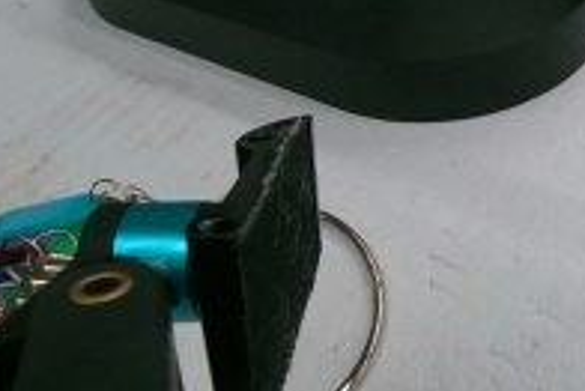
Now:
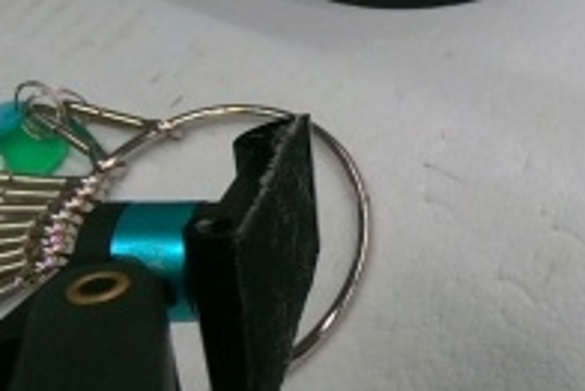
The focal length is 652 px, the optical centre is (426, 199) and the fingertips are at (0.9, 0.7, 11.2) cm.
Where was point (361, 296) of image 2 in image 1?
[374, 366]
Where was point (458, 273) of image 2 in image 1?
[456, 348]
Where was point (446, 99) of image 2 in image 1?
[449, 201]
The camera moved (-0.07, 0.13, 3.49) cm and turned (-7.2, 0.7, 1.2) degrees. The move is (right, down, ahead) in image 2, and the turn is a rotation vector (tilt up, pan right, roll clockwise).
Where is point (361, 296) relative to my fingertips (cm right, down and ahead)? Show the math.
In image 1: (374, 366)
Lens distortion: small, but the point shifts too little to triangulate reliably
Estimated depth ≈ 15.6 cm
Right of the camera = (x − centre x) × depth ÷ focal length = (361 − 426) × 15.6 ÷ 652 = -1.6 cm
Down from the camera = (y − centre y) × depth ÷ focal length = (296 − 199) × 15.6 ÷ 652 = 2.3 cm
From the fingertips = (right, down, depth) − fingertips = (-1.6, 2.3, 15.6) − (0.9, 0.7, 11.2) = (-2.5, 1.6, 4.4) cm
Between the fingers? no
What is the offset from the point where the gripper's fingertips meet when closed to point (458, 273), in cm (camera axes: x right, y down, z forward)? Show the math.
In image 1: (456, 348)
Lens distortion: small, but the point shifts too little to triangulate reliably
Estimated depth ≈ 15.7 cm
Right of the camera = (x − centre x) × depth ÷ focal length = (458 − 426) × 15.7 ÷ 652 = 0.8 cm
Down from the camera = (y − centre y) × depth ÷ focal length = (273 − 199) × 15.7 ÷ 652 = 1.8 cm
From the fingertips = (right, down, depth) − fingertips = (0.8, 1.8, 15.7) − (0.9, 0.7, 11.2) = (-0.1, 1.1, 4.5) cm
Between the fingers? no
